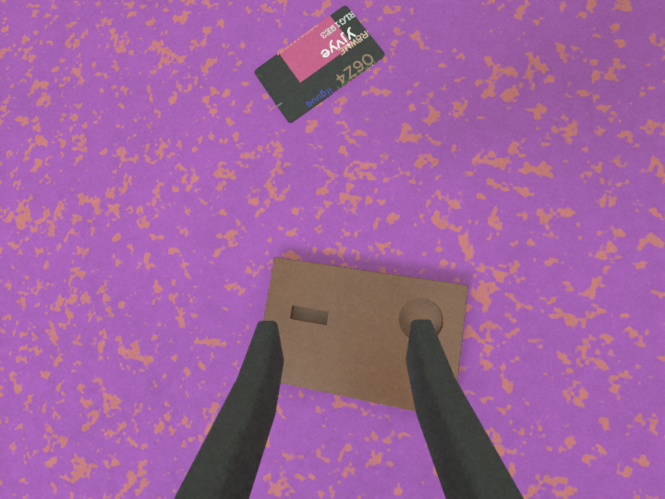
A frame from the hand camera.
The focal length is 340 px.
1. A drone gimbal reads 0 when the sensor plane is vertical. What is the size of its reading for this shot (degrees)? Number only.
79
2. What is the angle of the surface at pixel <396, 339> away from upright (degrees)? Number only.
90
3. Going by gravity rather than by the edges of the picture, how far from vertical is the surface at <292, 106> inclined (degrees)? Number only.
90
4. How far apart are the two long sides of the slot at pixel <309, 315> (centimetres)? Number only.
1
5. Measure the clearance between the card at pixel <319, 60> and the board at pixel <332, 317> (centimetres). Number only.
10
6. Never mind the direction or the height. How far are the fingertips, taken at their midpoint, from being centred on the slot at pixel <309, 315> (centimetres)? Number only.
3
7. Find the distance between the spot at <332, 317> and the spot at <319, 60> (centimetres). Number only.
19
